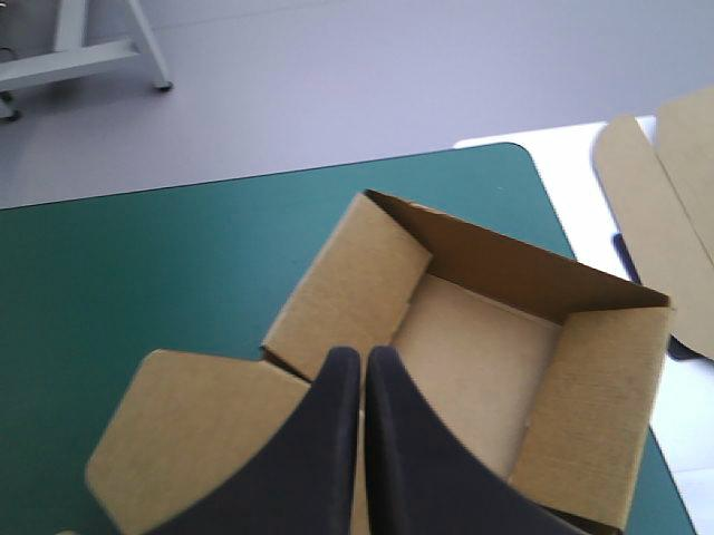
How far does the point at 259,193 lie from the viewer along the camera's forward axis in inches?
26.03

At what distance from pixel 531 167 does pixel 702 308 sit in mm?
220

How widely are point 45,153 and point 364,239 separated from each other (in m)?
1.051

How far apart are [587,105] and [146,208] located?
3.021 ft

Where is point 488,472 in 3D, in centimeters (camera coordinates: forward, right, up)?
(7.4, 1.8, -3.1)

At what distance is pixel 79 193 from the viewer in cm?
118.2

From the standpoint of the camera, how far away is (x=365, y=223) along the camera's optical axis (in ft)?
1.626

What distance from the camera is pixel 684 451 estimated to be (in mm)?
475

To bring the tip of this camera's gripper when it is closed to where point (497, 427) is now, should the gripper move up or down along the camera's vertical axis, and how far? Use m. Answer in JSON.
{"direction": "down", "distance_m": 0.133}

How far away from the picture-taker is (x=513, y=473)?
0.467 meters

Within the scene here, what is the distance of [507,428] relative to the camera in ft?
1.612

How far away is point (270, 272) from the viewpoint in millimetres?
604

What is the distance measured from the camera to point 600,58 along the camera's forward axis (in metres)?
1.224

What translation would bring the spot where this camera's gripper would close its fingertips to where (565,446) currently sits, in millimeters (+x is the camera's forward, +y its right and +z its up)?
(324, 167, -132)

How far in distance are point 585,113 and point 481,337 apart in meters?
0.794

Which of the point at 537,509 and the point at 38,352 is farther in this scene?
the point at 38,352

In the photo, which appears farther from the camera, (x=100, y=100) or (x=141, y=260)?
(x=100, y=100)

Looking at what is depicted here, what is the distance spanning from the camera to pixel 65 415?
1.766 feet

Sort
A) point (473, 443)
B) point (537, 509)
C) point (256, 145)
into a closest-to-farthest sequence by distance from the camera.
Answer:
point (537, 509) < point (473, 443) < point (256, 145)

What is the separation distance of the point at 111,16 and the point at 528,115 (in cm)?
107.1

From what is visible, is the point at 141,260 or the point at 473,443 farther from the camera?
the point at 141,260

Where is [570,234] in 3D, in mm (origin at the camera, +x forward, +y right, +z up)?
(607, 236, 8)

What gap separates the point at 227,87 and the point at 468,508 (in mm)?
1335

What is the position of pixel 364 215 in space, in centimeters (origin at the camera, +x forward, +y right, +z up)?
(49.5, 0.8, 2.4)

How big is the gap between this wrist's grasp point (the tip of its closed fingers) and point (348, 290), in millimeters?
360

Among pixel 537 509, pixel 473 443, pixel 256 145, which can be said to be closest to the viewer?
pixel 537 509

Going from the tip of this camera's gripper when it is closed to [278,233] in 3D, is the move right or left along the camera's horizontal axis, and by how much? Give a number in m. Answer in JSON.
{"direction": "left", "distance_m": 0.090}
